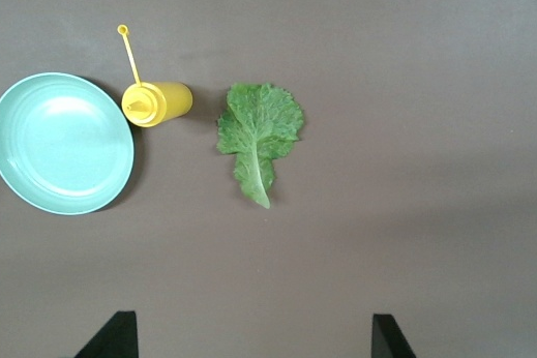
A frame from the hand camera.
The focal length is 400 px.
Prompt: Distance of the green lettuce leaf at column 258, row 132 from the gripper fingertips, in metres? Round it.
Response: About 0.41 m straight-line.

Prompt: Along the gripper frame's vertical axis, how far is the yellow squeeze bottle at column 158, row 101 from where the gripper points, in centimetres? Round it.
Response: It's 11 cm up.

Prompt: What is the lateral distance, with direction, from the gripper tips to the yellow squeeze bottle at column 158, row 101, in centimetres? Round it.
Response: Best guess: 12 cm left.

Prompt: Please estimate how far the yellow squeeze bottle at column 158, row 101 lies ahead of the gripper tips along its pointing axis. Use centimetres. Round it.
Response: Still 27 cm.

